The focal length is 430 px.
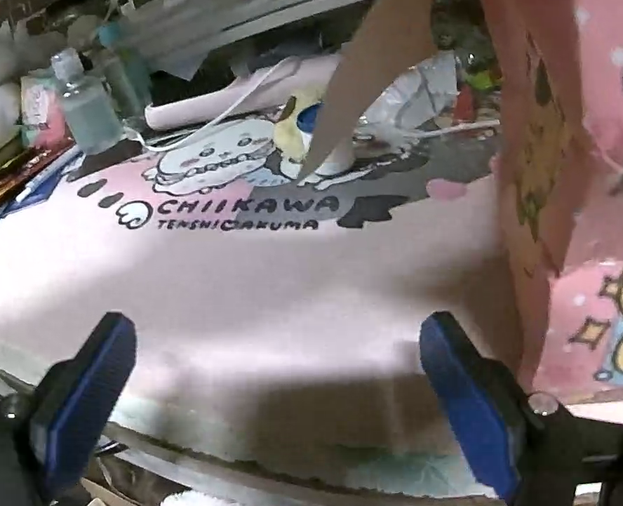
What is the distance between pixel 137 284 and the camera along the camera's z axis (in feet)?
0.71

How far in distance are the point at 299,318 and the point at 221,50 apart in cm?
28.9

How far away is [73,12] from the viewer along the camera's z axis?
540 mm

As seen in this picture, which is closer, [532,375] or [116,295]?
[532,375]

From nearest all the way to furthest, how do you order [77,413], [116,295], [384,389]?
[77,413], [384,389], [116,295]

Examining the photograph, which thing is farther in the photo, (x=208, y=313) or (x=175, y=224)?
(x=175, y=224)

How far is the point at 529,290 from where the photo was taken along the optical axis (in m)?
0.13

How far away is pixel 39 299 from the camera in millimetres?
228

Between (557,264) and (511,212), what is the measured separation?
80 millimetres

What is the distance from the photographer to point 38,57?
468 mm

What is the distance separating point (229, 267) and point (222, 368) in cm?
6.0

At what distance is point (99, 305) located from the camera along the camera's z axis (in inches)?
8.35

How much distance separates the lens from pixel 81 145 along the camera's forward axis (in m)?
0.37

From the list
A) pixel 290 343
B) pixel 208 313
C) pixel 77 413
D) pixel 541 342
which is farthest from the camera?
pixel 208 313

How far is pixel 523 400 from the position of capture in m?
0.08

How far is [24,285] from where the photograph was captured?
9.47 inches

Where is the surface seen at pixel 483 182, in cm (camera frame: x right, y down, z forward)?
(9.2, -3.5, 21.2)

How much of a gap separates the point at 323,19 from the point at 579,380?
0.38 meters

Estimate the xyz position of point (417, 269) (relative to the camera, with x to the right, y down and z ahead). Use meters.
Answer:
(0.045, 0.008, 0.182)

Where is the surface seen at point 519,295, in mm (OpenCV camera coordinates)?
(76, 17, 145)

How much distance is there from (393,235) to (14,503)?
0.599ft

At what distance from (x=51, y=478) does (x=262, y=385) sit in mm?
101
